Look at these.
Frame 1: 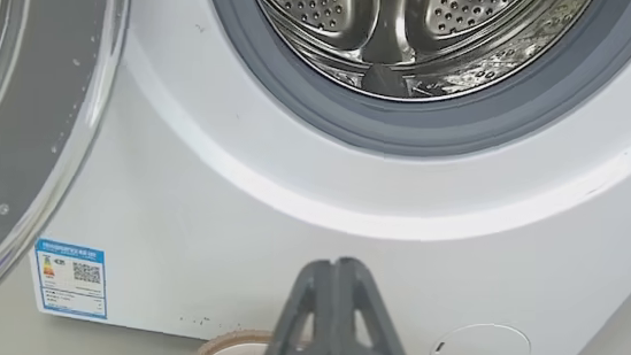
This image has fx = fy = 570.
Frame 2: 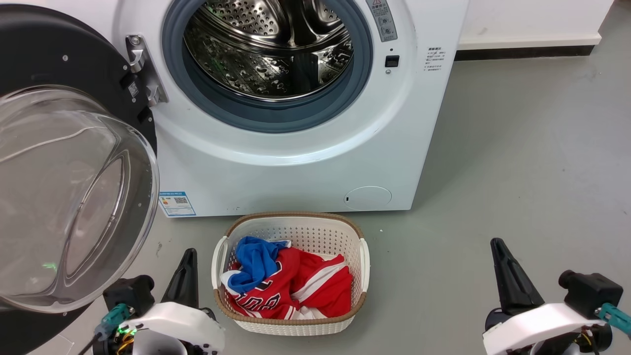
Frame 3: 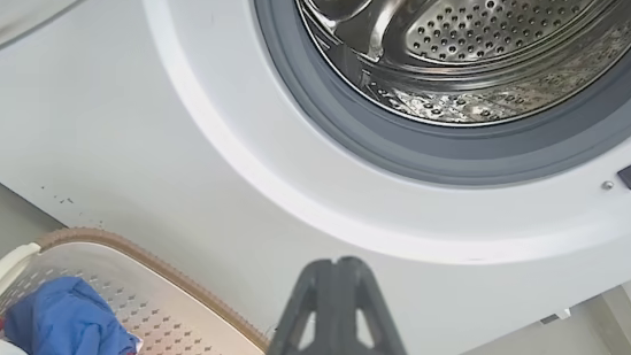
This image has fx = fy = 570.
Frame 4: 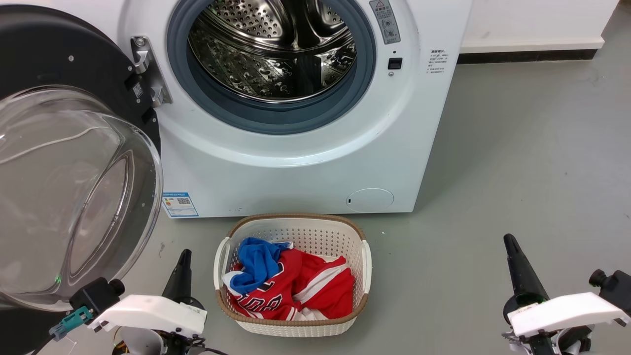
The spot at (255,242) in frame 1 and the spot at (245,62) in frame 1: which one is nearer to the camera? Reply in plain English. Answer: Between the spot at (255,242) in frame 1 and the spot at (245,62) in frame 1, the one more in the foreground is the spot at (245,62) in frame 1.
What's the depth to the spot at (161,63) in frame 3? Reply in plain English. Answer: From the lens, the spot at (161,63) in frame 3 is about 0.467 meters away.
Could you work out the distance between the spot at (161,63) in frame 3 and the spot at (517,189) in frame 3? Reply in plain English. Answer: The distance of the spot at (161,63) in frame 3 from the spot at (517,189) in frame 3 is about 0.322 meters.
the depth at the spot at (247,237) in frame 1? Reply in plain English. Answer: Along the camera's viewing axis, the spot at (247,237) in frame 1 is 0.538 meters out.
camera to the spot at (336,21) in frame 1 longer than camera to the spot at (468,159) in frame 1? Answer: Yes
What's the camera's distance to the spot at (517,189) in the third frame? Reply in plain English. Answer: The spot at (517,189) in the third frame is at a depth of 0.502 meters.
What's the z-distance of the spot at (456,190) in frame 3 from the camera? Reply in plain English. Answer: The distance between the lens and the spot at (456,190) in frame 3 is 0.512 meters.
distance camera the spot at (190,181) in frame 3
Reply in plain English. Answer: The camera sees the spot at (190,181) in frame 3 at a depth of 0.533 meters.
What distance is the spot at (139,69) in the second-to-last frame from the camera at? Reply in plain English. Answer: The distance between the lens and the spot at (139,69) in the second-to-last frame is 0.473 meters.
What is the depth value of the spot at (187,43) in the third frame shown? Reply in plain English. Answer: Judging by eye, the spot at (187,43) in the third frame shown is 0.473 meters from the camera.
